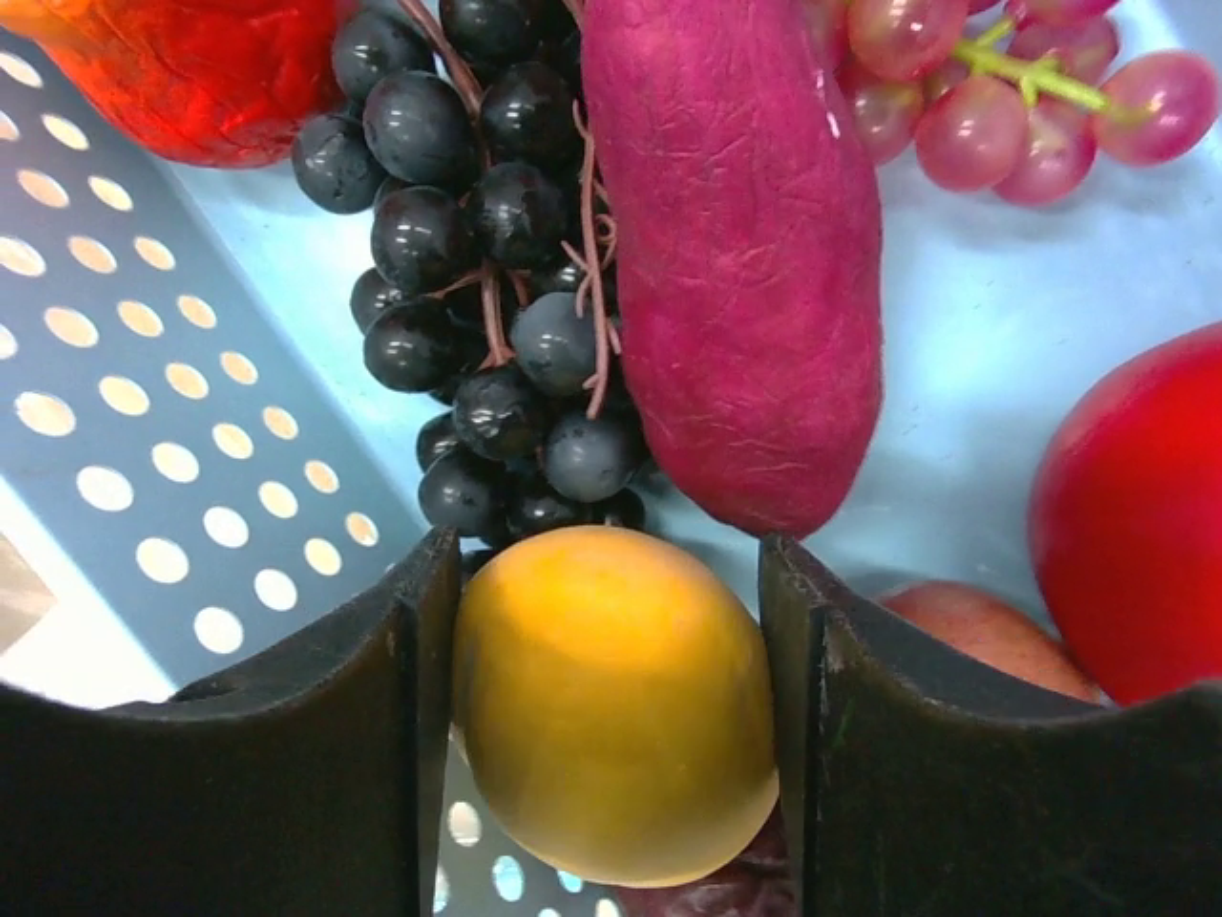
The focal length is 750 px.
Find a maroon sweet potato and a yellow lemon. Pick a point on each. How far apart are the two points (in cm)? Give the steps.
Maroon sweet potato: pixel (736, 167), depth ~ 10.5 cm
Yellow lemon: pixel (613, 692), depth ~ 10.6 cm
Offset in the image plane ~ 7.6 cm
Depth offset = 10.6 - 10.5 = 0.1 cm
Distance = sqrt(offset in the image plane**2 + depth offset**2) = sqrt(7.6**2 + 0.1**2) = 7.6 cm
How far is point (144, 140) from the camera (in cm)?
14.2
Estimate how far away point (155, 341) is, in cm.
14.5
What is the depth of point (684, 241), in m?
0.112
